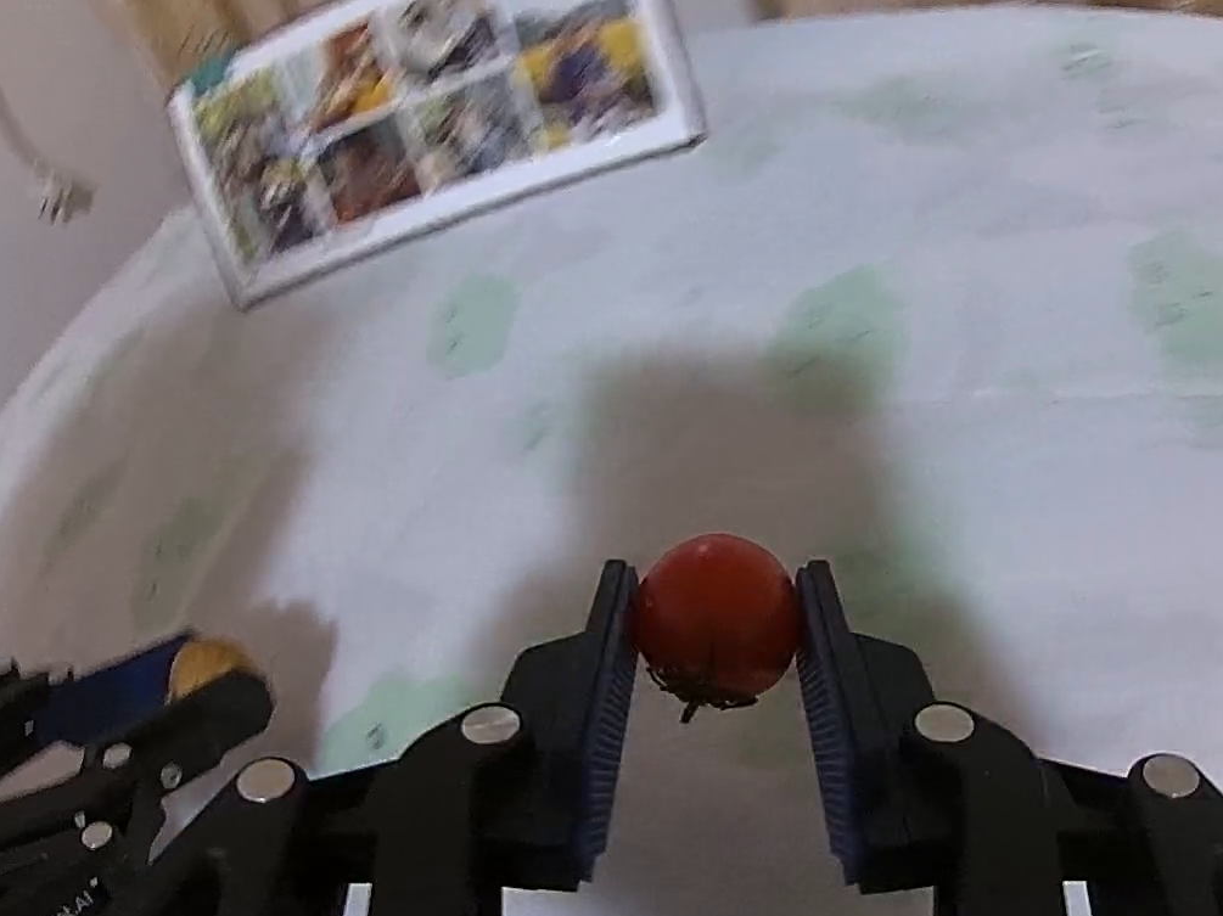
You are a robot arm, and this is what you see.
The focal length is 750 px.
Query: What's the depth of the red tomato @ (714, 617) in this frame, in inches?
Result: 4.3 in.
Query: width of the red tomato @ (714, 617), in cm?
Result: It's about 2.7 cm across.
